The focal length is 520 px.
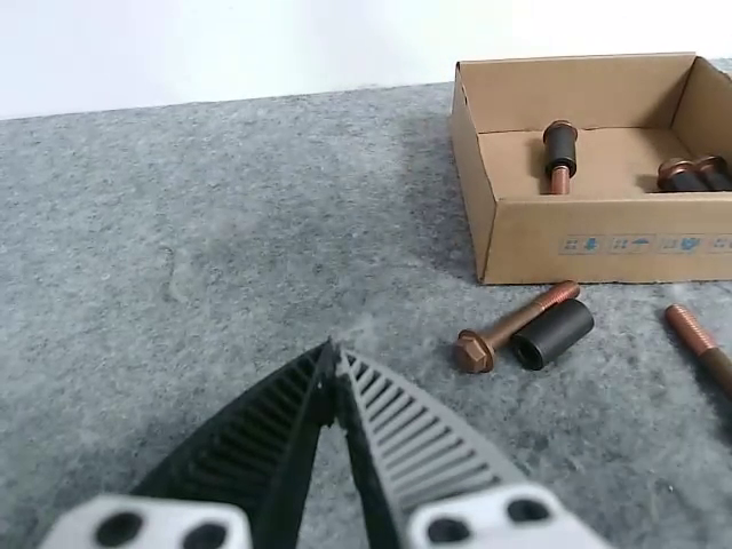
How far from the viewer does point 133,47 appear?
388 mm

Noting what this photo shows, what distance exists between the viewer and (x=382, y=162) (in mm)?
343

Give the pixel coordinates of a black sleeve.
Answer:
[551,334]

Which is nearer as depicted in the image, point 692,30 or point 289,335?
point 289,335

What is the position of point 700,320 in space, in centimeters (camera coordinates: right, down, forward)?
(15.2, 2.1, 23.6)

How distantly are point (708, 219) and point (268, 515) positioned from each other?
227mm

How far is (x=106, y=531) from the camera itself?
0.07 metres

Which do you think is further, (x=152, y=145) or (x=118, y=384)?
(x=152, y=145)

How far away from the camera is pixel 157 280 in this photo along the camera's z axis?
0.899 ft

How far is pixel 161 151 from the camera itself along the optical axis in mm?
368

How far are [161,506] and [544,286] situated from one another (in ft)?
0.71

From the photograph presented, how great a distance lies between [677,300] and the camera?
0.24 m

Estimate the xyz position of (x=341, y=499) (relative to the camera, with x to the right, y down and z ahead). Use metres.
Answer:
(-0.009, 0.082, 0.188)

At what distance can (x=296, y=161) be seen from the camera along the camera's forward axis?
350mm

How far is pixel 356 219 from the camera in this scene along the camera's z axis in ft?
0.99

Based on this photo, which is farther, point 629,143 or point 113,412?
point 629,143

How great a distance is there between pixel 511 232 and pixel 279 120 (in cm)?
23.0

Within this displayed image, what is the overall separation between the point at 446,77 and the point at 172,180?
232 mm
